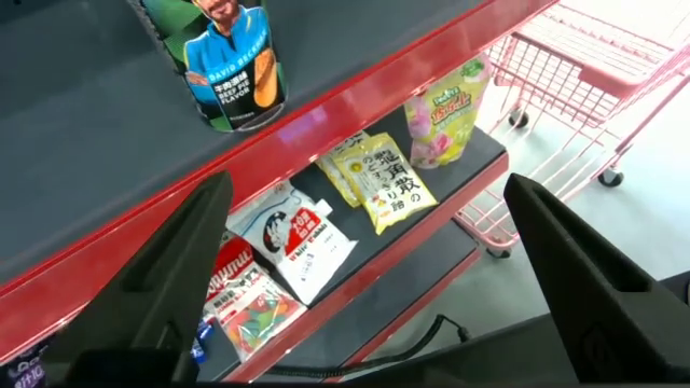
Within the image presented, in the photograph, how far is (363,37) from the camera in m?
0.286

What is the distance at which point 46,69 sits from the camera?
1.018 ft

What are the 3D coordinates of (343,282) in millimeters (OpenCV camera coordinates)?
(0, 144, 622)

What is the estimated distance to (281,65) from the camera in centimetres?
27.5

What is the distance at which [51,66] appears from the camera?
0.312 meters

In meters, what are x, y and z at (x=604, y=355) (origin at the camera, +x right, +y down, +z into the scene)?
(0.059, 0.035, 0.080)

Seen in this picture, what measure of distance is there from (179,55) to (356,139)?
57.3cm

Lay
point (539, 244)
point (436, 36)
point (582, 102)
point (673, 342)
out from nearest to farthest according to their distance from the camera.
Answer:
point (673, 342) < point (539, 244) < point (436, 36) < point (582, 102)

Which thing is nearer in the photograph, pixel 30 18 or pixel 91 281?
pixel 91 281

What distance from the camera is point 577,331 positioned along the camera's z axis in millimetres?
90

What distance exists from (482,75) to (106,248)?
61.0 centimetres

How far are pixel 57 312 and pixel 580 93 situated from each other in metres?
0.746

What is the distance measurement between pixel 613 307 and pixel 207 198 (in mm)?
108

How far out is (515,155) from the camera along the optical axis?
128.0cm

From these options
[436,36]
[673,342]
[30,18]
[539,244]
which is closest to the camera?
[673,342]

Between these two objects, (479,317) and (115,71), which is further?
(479,317)

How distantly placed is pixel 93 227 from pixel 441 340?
1010 mm

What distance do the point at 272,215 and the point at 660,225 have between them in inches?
49.14

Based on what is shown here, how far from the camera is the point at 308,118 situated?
255mm

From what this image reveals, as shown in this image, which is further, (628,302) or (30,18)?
(30,18)

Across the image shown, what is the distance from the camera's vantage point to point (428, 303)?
1.028 meters

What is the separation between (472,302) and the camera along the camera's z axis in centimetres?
108.4

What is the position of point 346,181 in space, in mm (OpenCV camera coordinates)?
(6, -37, 702)
